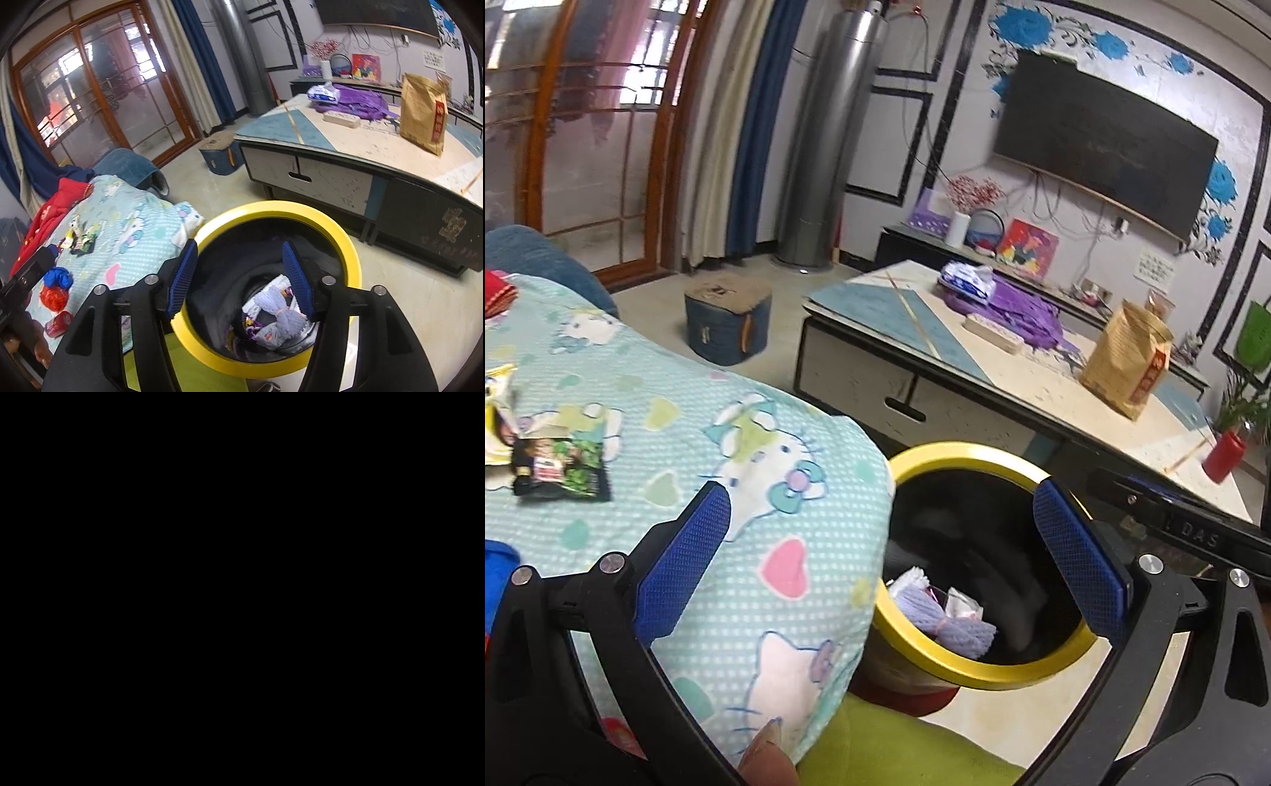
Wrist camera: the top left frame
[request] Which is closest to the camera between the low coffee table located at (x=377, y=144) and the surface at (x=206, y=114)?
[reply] the low coffee table located at (x=377, y=144)
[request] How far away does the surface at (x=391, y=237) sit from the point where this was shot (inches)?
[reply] 24.1 inches
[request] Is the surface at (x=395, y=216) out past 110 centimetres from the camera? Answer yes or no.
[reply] no
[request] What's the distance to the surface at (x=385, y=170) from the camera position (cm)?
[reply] 40.9 centimetres
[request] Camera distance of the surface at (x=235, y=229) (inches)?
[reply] 12.9 inches
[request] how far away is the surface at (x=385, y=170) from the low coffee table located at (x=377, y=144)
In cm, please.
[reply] 12.3 centimetres
